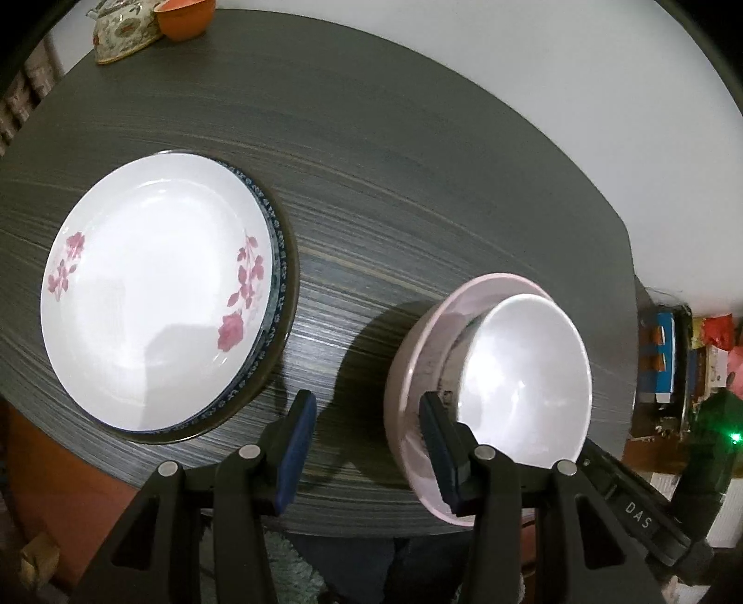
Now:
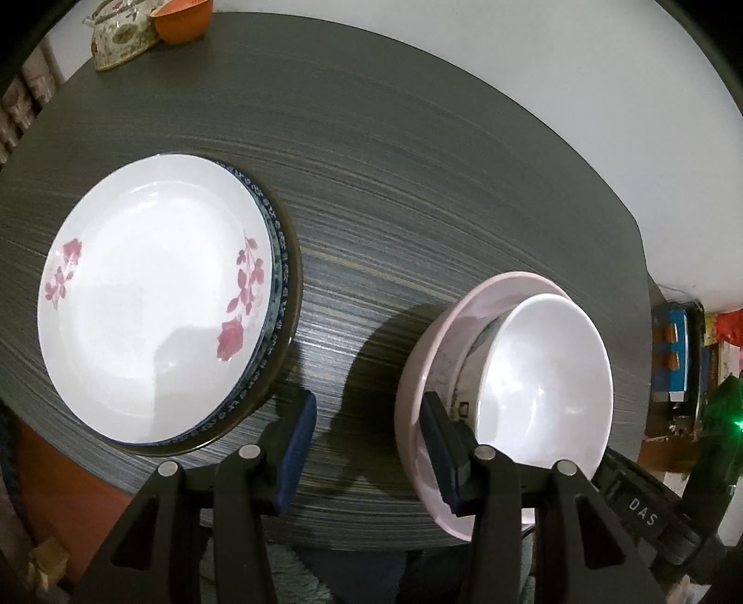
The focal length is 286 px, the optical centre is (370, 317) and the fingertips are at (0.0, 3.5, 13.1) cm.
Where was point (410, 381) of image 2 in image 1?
[398, 374]
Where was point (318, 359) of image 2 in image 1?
[312, 351]
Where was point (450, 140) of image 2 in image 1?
[444, 144]
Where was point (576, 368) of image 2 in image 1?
[556, 365]
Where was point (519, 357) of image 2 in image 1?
[500, 353]
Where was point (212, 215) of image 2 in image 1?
[214, 214]
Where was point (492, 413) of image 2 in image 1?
[475, 404]
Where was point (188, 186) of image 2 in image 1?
[190, 184]
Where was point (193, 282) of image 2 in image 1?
[193, 278]
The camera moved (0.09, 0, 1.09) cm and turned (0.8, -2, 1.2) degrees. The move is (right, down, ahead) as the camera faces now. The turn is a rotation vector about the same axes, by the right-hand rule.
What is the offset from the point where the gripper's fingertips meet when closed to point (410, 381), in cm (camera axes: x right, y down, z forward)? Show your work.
In image 1: (398, 374)
Lens distortion: small
Corrected for the turn = (398, 374) rotated by (-0.8, 2, -1.2) degrees = (409, 378)
Shift in y = 378 - 381 = -3 px, too small to triangulate
Depth by eye: about 11.8 cm
Right of the camera = (x - centre x) * depth / focal length = (410 - 370) * 11.8 / 286 = 1.7 cm
Down from the camera = (y - centre y) * depth / focal length = (381 - 317) * 11.8 / 286 = 2.6 cm
From the fingertips = (right, down, depth) - fingertips = (1.7, 2.6, 11.8) - (0.0, 3.5, 13.1) = (1.7, -0.9, -1.3) cm
Would the fingertips close on that exact spot? maybe
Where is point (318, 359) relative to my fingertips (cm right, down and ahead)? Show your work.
In image 1: (312, 351)
Lens distortion: small
Corrected for the turn = (312, 351) rotated by (-0.8, 2, -1.2) degrees = (323, 356)
Shift in x = 323 - 318 = 5 px, too small to triangulate
Depth by eye: about 17.1 cm
Right of the camera = (x - centre x) * depth / focal length = (318 - 370) * 17.1 / 286 = -3.1 cm
Down from the camera = (y - centre y) * depth / focal length = (359 - 317) * 17.1 / 286 = 2.5 cm
From the fingertips = (right, down, depth) - fingertips = (-3.1, 2.5, 17.1) - (0.0, 3.5, 13.1) = (-3.1, -1.0, 4.0) cm
Would the fingertips close on that exact spot? no
